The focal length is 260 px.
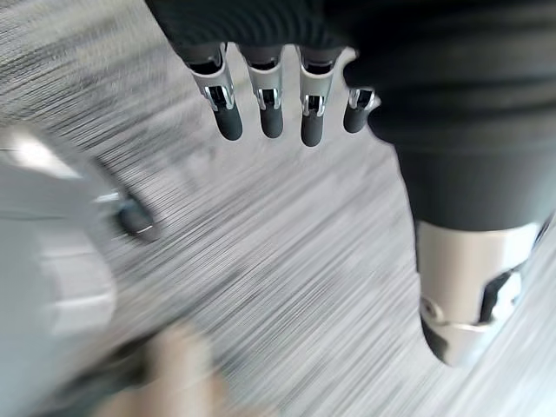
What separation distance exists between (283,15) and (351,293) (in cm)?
78.0

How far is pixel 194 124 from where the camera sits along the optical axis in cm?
57.9

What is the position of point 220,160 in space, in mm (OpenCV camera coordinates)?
(-149, -129, 600)

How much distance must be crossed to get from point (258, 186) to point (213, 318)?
0.33 m

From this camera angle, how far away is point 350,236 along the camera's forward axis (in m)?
0.77

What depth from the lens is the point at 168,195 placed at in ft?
1.83

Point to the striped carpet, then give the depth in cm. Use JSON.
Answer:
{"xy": [287, 261], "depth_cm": 68.5}

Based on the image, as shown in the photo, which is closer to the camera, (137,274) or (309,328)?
(137,274)

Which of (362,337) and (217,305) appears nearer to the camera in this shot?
(217,305)

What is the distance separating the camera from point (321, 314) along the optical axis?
738mm

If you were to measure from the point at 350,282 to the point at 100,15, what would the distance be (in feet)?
2.80

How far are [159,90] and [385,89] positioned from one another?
613 mm

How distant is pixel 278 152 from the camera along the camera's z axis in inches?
26.10

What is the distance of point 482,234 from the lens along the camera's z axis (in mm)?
71

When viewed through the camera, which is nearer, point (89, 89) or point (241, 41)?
point (241, 41)

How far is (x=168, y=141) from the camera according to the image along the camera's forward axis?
56.0 cm

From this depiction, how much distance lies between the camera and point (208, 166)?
1.935ft

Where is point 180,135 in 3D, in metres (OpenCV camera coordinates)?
(-0.227, -0.176, 0.569)
